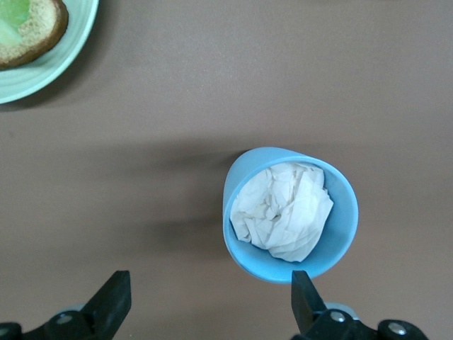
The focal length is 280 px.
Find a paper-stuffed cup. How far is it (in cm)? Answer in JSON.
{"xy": [255, 260], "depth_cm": 17.9}
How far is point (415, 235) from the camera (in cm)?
28.9
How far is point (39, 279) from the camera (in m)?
0.260
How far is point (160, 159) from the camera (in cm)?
24.4
